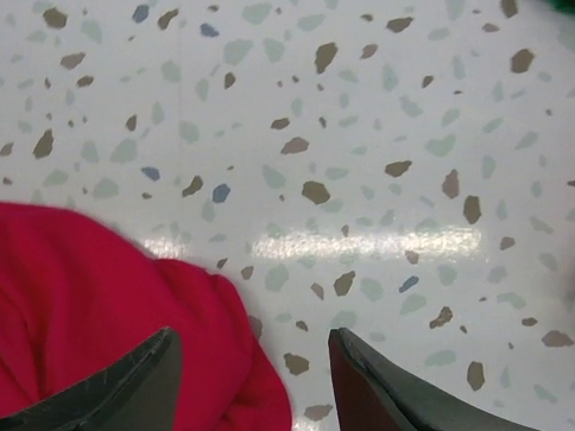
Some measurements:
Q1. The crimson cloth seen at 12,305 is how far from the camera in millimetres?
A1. Roughly 314 millimeters.

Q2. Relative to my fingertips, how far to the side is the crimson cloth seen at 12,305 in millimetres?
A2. Roughly 165 millimeters left for the crimson cloth seen at 12,305.

